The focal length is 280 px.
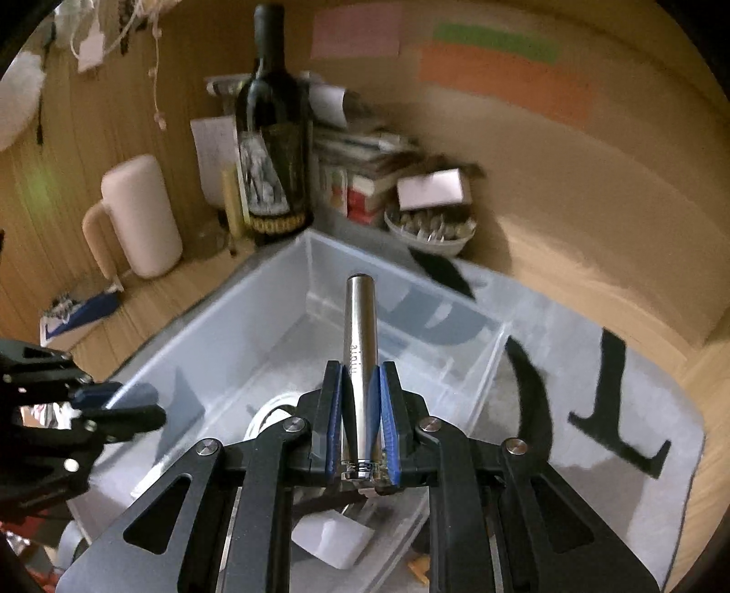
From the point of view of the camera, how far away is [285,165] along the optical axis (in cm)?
23.7

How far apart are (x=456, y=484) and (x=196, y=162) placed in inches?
17.89

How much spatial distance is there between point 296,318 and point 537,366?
22.6cm

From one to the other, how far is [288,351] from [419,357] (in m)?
0.107

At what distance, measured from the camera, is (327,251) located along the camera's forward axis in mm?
210

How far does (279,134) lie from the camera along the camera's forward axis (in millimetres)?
213

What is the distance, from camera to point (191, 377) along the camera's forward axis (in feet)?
0.521

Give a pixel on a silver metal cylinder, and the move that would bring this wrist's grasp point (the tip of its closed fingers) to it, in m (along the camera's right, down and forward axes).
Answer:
(360, 319), offset (0.000, -0.029, -0.004)

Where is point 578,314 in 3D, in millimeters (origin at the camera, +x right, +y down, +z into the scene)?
(260, 14, 259)

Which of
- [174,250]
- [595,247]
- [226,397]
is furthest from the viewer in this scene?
[174,250]

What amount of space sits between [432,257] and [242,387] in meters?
0.224

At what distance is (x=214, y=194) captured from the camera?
1.201 ft

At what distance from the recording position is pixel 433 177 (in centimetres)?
26.8

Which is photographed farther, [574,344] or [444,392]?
[574,344]

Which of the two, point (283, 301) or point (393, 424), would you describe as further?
point (283, 301)

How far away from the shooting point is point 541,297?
11.01 inches

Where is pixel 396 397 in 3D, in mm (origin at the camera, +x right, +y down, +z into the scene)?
(14, 33, 95)

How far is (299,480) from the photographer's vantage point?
65 mm
